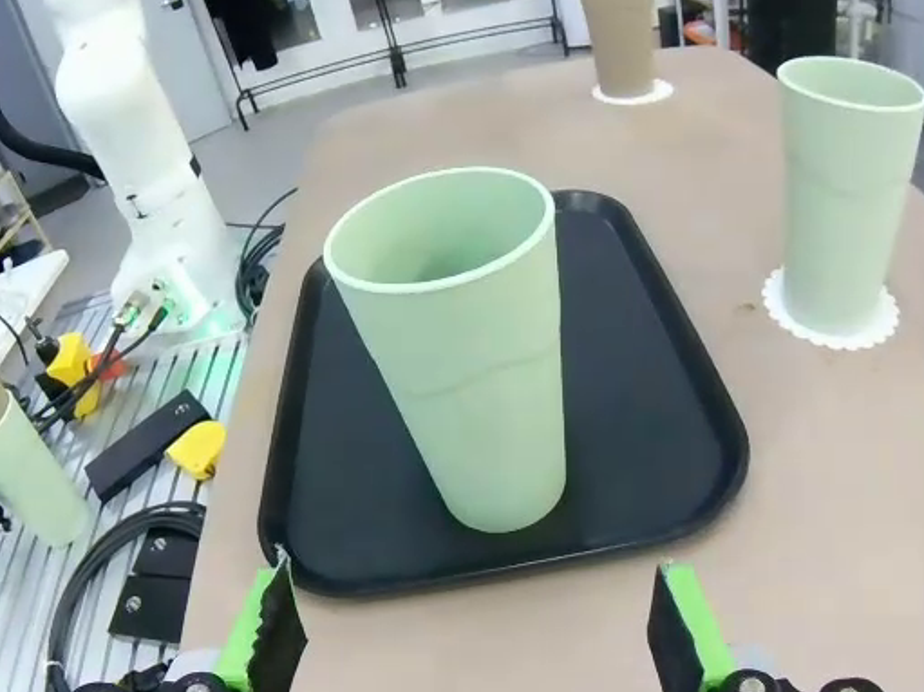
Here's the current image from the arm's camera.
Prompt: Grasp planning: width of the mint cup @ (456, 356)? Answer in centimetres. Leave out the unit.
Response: 7.3

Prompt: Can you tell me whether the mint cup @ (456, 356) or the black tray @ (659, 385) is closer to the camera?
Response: mint cup

